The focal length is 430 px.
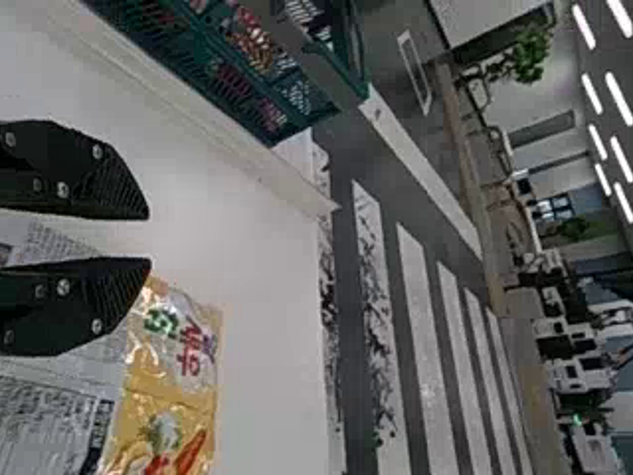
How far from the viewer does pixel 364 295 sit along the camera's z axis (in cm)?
259.9

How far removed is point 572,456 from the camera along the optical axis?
7.446 m

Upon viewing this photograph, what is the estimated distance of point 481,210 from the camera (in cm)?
687.9

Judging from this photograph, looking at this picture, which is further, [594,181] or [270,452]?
[594,181]

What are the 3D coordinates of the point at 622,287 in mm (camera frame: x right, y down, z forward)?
(3751, 623, 5567)

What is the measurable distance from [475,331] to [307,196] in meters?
4.608

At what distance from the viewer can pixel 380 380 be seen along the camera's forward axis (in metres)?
2.455

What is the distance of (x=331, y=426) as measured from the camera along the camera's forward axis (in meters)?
1.912

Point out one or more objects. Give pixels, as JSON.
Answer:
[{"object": "yellow bag", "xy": [184, 377]}]

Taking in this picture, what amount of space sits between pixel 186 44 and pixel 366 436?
2109mm

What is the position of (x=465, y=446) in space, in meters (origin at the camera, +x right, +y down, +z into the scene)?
(1.150, 1.623, 3.420)

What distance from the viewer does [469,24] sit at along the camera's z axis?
830.2 cm

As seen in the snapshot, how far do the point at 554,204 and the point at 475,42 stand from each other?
5230 mm

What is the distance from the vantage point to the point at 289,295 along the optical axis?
1.832 feet

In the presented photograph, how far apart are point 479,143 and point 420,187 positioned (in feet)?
15.341

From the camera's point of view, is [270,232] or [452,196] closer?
[270,232]

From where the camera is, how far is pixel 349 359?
2213 mm

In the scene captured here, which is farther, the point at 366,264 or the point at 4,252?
the point at 366,264
